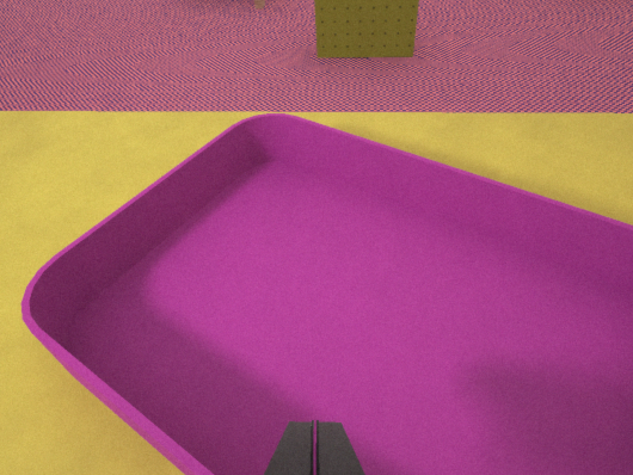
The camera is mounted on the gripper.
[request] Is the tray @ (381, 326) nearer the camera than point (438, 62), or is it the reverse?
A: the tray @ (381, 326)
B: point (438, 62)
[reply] A
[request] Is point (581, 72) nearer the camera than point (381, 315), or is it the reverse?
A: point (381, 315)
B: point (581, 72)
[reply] A
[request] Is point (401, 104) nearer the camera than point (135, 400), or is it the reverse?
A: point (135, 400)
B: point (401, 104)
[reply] A
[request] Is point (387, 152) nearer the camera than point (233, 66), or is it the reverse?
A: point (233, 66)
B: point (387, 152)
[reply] B
